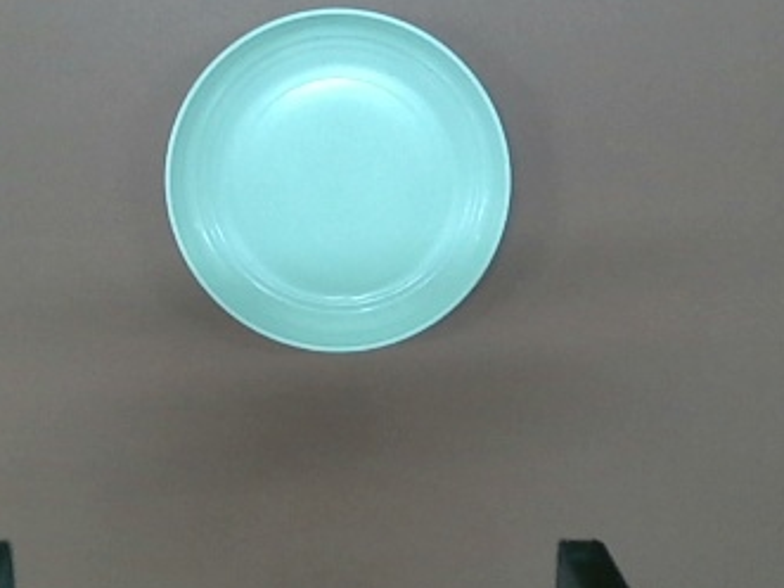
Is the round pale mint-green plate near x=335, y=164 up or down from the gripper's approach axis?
up
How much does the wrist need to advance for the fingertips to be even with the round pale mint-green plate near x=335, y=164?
384 millimeters
